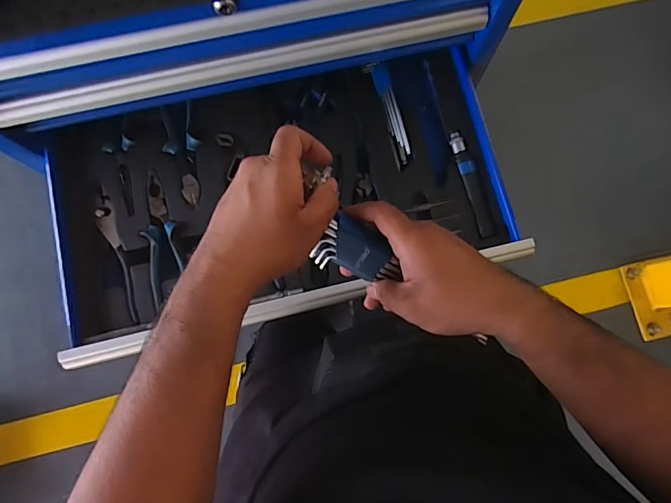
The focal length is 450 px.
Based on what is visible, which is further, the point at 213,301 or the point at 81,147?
the point at 81,147

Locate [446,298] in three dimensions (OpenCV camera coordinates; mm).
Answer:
(80, 34, 322)

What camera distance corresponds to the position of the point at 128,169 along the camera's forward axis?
0.637m

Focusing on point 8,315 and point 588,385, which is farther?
point 8,315

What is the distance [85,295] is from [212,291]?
14.48 inches

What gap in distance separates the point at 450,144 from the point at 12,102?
21.91 inches

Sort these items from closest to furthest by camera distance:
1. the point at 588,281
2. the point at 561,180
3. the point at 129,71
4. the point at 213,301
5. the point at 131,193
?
the point at 213,301
the point at 129,71
the point at 131,193
the point at 588,281
the point at 561,180

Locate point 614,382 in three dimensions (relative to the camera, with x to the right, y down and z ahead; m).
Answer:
(0.198, 0.093, 0.310)

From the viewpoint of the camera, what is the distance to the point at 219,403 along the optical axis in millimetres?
319

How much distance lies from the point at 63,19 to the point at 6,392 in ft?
4.235

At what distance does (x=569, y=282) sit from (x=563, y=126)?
72.2 cm

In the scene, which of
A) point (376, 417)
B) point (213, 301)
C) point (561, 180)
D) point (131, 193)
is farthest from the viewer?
point (561, 180)

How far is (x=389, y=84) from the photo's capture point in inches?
25.74

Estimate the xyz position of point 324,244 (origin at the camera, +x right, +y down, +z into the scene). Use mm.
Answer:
(-9, -6, 381)

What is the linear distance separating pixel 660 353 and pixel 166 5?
4.974 feet

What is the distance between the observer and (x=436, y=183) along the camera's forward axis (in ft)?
2.066

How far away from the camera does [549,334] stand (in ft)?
1.015

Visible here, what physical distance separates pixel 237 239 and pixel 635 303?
1.350 meters

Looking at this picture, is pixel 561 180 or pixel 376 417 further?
pixel 561 180

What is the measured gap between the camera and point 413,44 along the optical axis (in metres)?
0.620

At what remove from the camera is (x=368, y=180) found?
24.84 inches

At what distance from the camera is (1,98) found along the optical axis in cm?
53.6

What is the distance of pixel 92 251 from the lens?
0.610 meters
